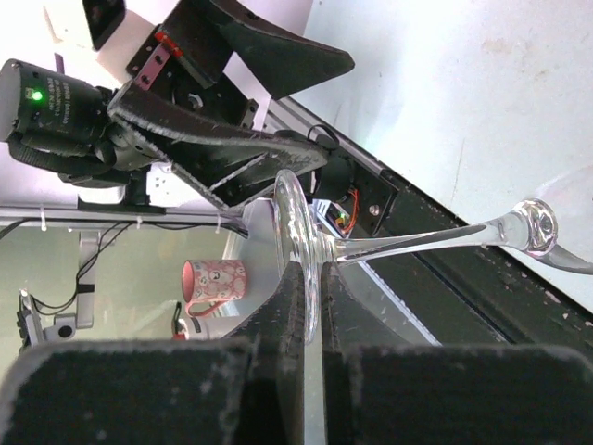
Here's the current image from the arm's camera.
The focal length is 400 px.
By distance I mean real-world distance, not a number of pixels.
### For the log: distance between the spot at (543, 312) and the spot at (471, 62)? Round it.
I get 26 centimeters.

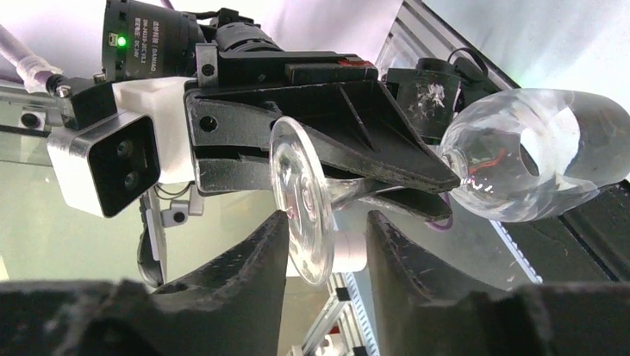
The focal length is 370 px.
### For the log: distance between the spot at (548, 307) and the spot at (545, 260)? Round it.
I get 40 centimeters.

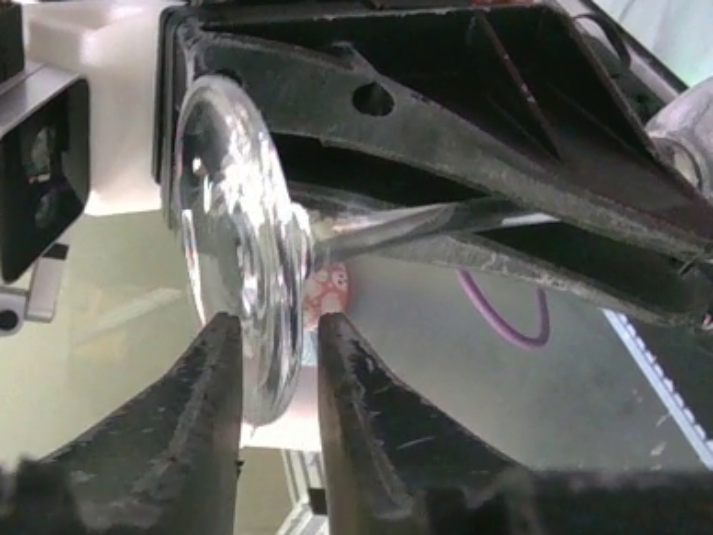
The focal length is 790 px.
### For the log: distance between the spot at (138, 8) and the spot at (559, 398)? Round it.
I get 44 centimeters.

